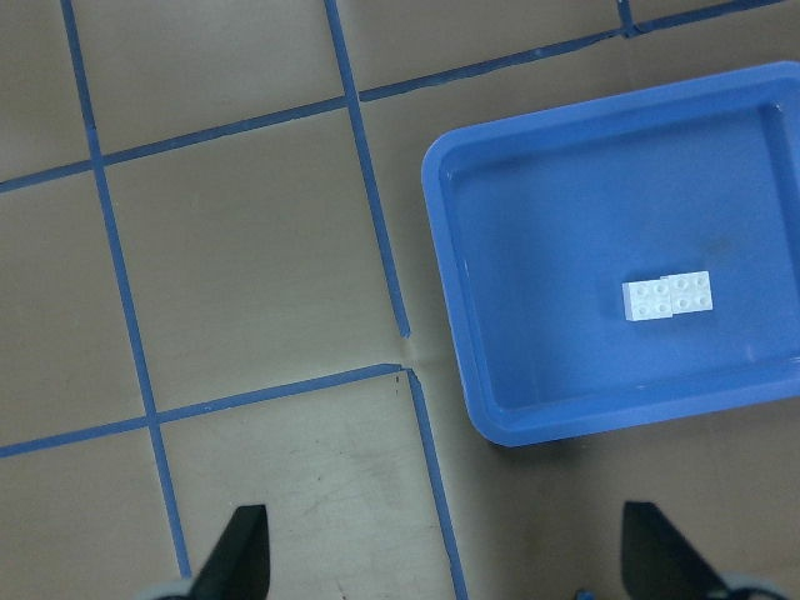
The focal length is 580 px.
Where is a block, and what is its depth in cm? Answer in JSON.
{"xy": [645, 299], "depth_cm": 47.7}
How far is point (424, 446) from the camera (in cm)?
51.0
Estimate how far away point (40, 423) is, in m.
0.533
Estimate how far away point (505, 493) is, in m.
0.505
